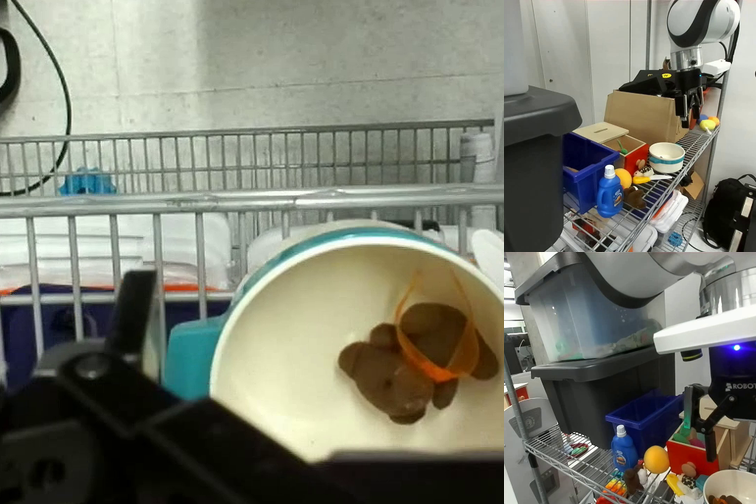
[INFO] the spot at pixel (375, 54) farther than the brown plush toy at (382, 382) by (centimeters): 68.8
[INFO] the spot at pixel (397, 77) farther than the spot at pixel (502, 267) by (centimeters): 68.0
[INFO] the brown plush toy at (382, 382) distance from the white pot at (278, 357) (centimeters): 4.5
